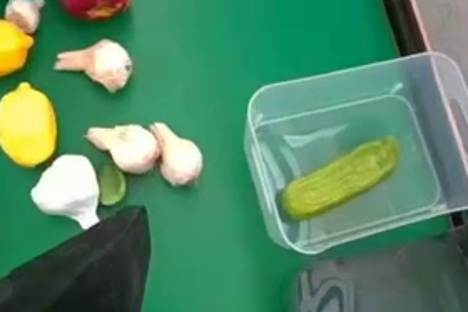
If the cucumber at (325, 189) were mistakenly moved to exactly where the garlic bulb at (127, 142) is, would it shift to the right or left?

left

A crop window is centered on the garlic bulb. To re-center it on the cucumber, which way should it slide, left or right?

right

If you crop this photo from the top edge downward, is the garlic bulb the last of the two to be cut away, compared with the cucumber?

no

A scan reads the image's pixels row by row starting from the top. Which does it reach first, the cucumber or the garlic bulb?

the garlic bulb

